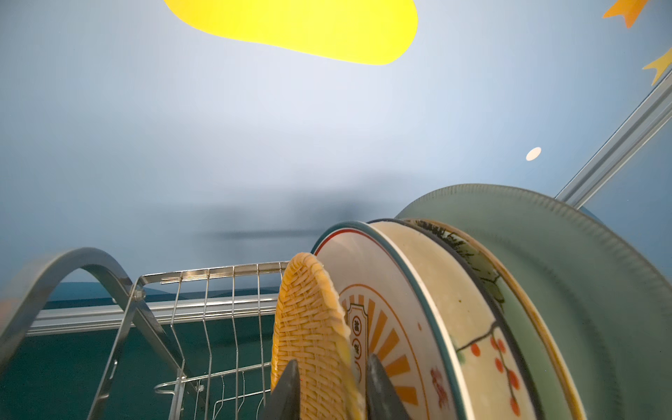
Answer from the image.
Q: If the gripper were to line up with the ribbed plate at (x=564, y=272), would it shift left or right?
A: The side of the gripper that the ribbed plate at (x=564, y=272) is on is the right.
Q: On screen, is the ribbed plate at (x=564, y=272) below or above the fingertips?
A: The ribbed plate at (x=564, y=272) appears above the fingertips in the shot.
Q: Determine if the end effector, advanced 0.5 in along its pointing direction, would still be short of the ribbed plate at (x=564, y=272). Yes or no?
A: Yes
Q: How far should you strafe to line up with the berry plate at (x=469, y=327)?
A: To line the gripper up with the berry plate at (x=469, y=327), it needs to move 5.4 cm right.
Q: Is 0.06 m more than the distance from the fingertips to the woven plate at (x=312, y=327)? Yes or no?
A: Yes
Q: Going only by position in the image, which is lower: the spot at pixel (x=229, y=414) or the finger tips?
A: The spot at pixel (x=229, y=414) is lower in the image.
